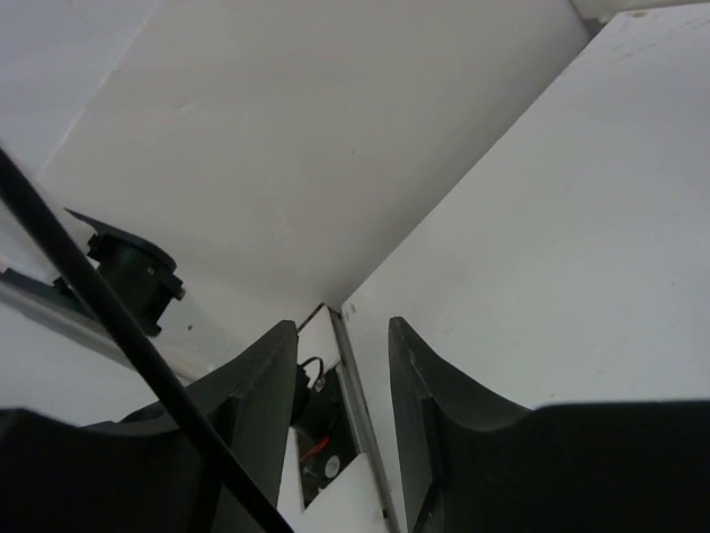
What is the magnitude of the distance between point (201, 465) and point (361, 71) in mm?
803

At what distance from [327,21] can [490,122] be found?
0.36 meters

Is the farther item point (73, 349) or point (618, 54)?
point (73, 349)

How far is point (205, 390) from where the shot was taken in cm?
8.7

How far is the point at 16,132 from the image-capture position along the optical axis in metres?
0.70

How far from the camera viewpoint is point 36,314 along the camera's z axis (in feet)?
2.83

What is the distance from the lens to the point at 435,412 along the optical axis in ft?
0.23

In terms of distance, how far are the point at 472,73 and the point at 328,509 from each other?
0.76 metres

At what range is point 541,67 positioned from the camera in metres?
0.84

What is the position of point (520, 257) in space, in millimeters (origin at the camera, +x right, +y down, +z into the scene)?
(212, -12, 570)

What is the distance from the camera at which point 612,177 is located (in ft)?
1.72

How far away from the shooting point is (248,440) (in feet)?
0.27

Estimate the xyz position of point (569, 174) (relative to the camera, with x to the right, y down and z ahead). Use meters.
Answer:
(0.286, -0.123, 0.587)

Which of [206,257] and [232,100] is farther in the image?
[206,257]

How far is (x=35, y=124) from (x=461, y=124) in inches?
28.55

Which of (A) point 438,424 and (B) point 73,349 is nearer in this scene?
(A) point 438,424

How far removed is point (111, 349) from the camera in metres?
0.92
